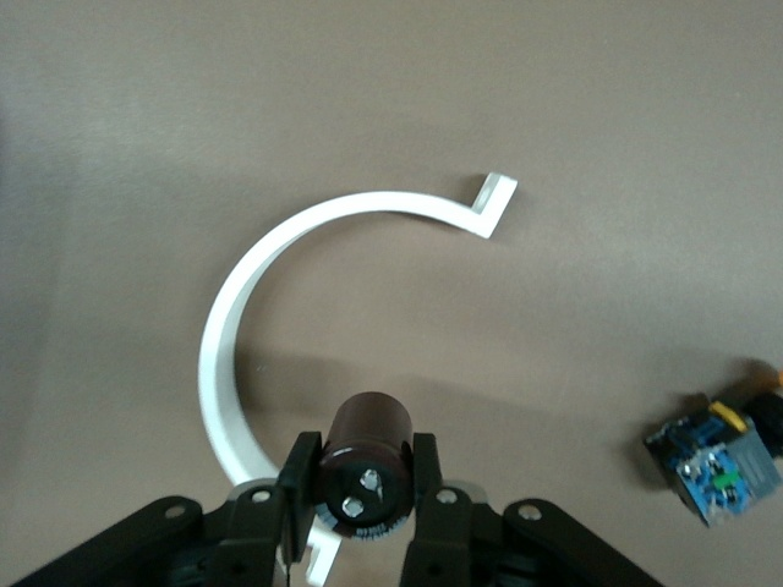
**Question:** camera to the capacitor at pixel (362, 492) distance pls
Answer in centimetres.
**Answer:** 14.0

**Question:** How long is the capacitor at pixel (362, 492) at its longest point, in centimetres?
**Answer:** 4.8

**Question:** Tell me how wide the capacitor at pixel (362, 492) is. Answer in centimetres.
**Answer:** 2.7

